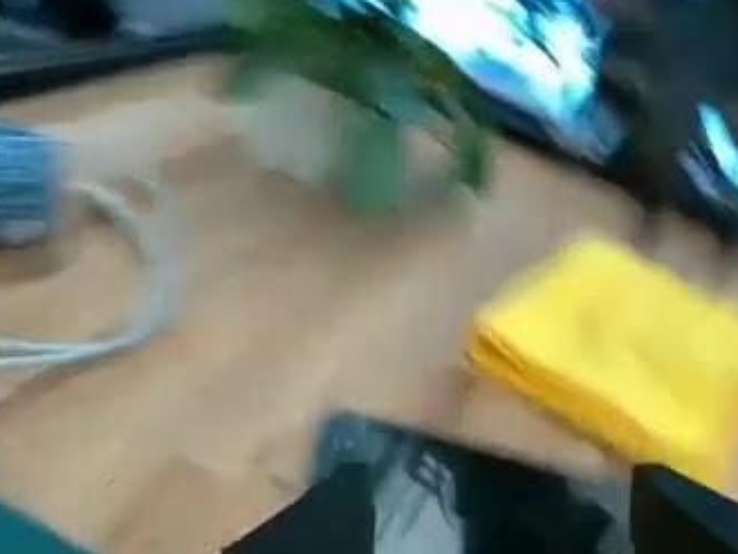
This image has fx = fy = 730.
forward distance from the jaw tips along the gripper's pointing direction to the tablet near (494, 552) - 153 millimeters
